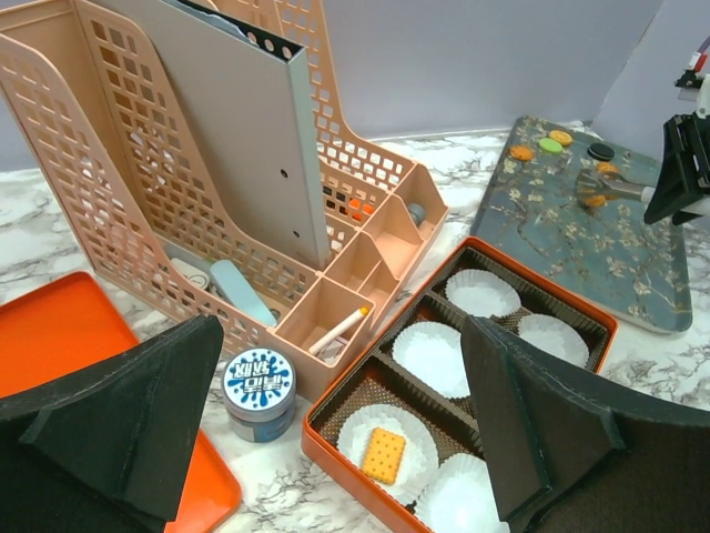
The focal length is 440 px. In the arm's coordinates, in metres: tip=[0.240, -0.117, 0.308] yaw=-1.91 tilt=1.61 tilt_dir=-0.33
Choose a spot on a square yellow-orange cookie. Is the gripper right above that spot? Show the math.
Square yellow-orange cookie: pixel (385, 449)
Where the gripper would land: (305, 527)
Gap right in the image ≈ 0.069 m
Gap up in the image ≈ 0.065 m
Image right, in the arm's axes = (cos(yaw), sin(yaw)) = (cos(-1.91), sin(-1.91)) = (-0.333, -0.943)
Image up, in the arm's axes = (-sin(yaw), cos(yaw)) = (0.943, -0.333)
Move = gap right * image right + gap up * image up = 0.069 * (-0.333, -0.943) + 0.065 * (0.943, -0.333) = (0.038, -0.087) m
Target = tip + move = (0.240, -0.117) + (0.038, -0.087) = (0.278, -0.204) m
Length of the move = sqrt(0.038^2 + (-0.087)^2) = 0.095 m
Lined up (within 0.02 m)? 0.095 >= 0.02, so no
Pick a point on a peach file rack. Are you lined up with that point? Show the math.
Peach file rack: pixel (87, 91)
Where the gripper would land: (305, 527)
Gap right in the image ≈ -0.235 m
Gap up in the image ≈ 0.303 m
Image right, in the arm's axes = (cos(yaw), sin(yaw)) = (cos(-1.91), sin(-1.91)) = (-0.333, -0.943)
Image up, in the arm's axes = (-sin(yaw), cos(yaw)) = (0.943, -0.333)
Move = gap right * image right + gap up * image up = -0.235 * (-0.333, -0.943) + 0.303 * (0.943, -0.333) = (0.364, 0.121) m
Target = tip + move = (0.240, -0.117) + (0.364, 0.121) = (0.604, 0.004) m
Length of the move = sqrt(0.364^2 + 0.121^2) = 0.384 m
Lined up (within 0.02 m)? 0.384 >= 0.02, so no
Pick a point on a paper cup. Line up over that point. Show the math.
Paper cup: pixel (419, 458)
Where the gripper would land: (305, 527)
Gap right in the image ≈ 0.102 m
Gap up in the image ≈ 0.059 m
Image right, in the arm's axes = (cos(yaw), sin(yaw)) = (cos(-1.91), sin(-1.91)) = (-0.333, -0.943)
Image up, in the arm's axes = (-sin(yaw), cos(yaw)) = (0.943, -0.333)
Move = gap right * image right + gap up * image up = 0.102 * (-0.333, -0.943) + 0.059 * (0.943, -0.333) = (0.022, -0.116) m
Target = tip + move = (0.240, -0.117) + (0.022, -0.116) = (0.262, -0.233) m
Length of the move = sqrt(0.022^2 + (-0.116)^2) = 0.118 m
Already lined up (within 0.02 m)? 0.118 >= 0.02, so no
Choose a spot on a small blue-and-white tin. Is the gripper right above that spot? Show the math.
Small blue-and-white tin: pixel (260, 376)
Where the gripper would land: (305, 527)
Gap right in the image ≈ -0.050 m
Gap up in the image ≈ 0.100 m
Image right, in the arm's axes = (cos(yaw), sin(yaw)) = (cos(-1.91), sin(-1.91)) = (-0.333, -0.943)
Image up, in the arm's axes = (-sin(yaw), cos(yaw)) = (0.943, -0.333)
Move = gap right * image right + gap up * image up = -0.050 * (-0.333, -0.943) + 0.100 * (0.943, -0.333) = (0.111, 0.014) m
Target = tip + move = (0.240, -0.117) + (0.111, 0.014) = (0.351, -0.103) m
Length of the move = sqrt(0.111^2 + 0.014^2) = 0.112 m
Lined up (within 0.02 m)? 0.112 >= 0.02, so no
